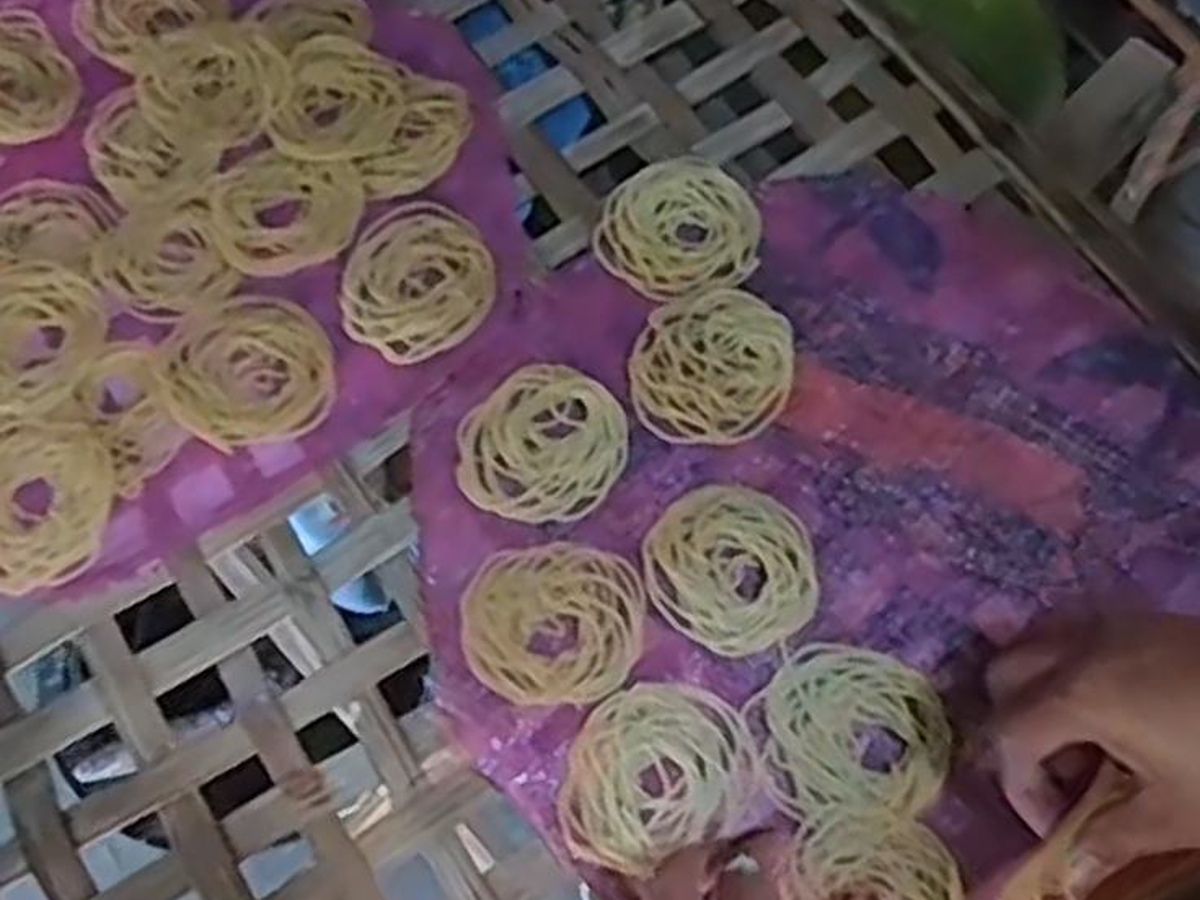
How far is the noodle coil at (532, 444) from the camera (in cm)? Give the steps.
Edges: (457, 444), (629, 444)
Real size ≈ 7.4 cm
Apparent size = 629 - 457 = 172 px
Focal length ≈ 1210 px
Distance = focal length × real size / apparent size = 1210 × 7.4 / 172 = 52.1 cm
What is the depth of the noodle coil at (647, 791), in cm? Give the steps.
Edges: (558, 791), (762, 791)
Real size ≈ 7.7 cm
Apparent size = 762 - 558 = 204 px
Distance = focal length × real size / apparent size = 1210 × 7.7 / 204 = 45.7 cm
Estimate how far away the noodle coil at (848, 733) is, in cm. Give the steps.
Edges: (749, 722), (948, 722)
Real size ≈ 7.7 cm
Apparent size = 948 - 749 = 199 px
Distance = focal length × real size / apparent size = 1210 × 7.7 / 199 = 46.8 cm
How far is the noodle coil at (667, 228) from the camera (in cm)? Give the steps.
Edges: (593, 231), (763, 230)
Real size ≈ 7.8 cm
Apparent size = √((763 - 593)² + (231 - 230)²) = 170 px
Distance = focal length × real size / apparent size = 1210 × 7.8 / 170 = 55.5 cm
